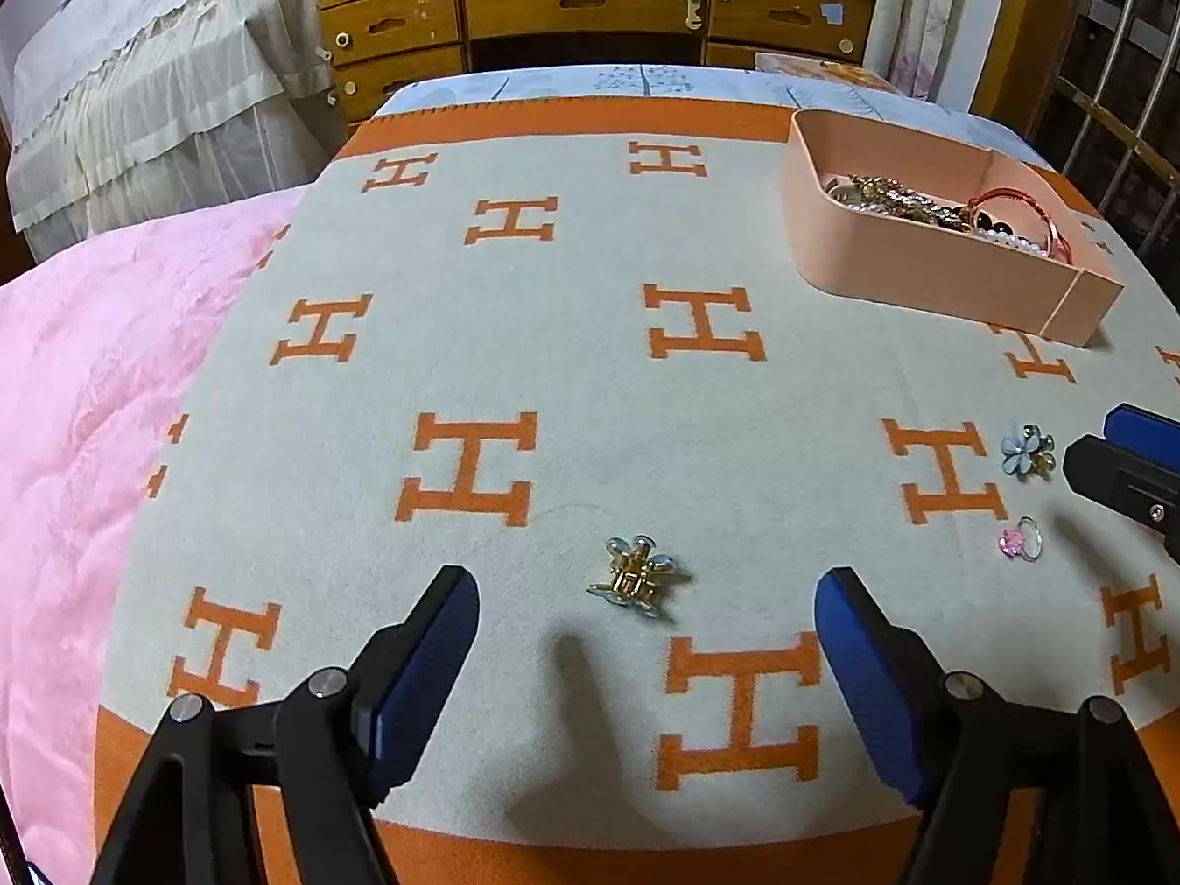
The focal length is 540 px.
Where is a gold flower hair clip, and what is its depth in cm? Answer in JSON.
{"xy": [638, 582], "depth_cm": 14.3}
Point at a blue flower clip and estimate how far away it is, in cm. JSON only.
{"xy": [1025, 450], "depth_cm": 17.4}
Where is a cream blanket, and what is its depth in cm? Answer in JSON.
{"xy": [557, 263], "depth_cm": 23.7}
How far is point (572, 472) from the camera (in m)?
0.18
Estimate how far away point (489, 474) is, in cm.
17.5
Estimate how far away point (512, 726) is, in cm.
13.0
